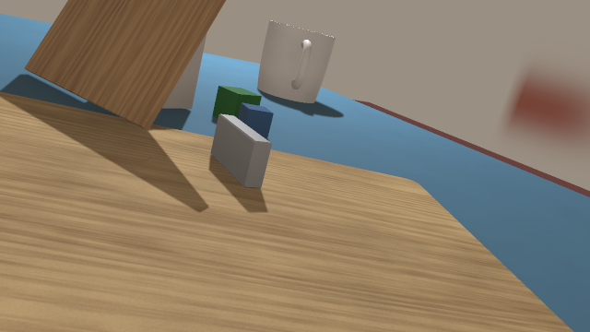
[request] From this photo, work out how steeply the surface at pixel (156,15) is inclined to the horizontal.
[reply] about 63°
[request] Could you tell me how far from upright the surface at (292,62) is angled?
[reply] about 3°
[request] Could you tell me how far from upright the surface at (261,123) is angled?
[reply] about 0°
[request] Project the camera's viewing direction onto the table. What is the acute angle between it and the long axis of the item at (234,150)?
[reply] about 33°
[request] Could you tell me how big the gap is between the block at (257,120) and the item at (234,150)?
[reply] about 8 centimeters
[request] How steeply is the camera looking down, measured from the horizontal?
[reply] about 15°
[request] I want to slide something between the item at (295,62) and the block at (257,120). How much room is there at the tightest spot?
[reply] about 19 centimeters
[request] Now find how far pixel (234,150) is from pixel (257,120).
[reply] about 12 centimeters
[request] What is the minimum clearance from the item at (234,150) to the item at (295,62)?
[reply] about 29 centimeters
